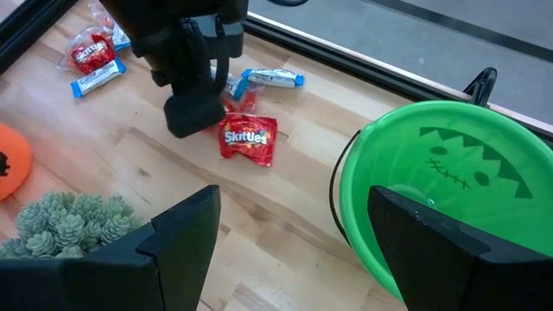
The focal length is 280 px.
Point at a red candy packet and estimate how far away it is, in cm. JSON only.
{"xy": [248, 130], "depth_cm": 38.1}
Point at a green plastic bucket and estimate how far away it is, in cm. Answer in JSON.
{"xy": [444, 151], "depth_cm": 28.1}
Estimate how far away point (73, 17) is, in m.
0.536
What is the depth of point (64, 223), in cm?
24.8
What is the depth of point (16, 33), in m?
0.523
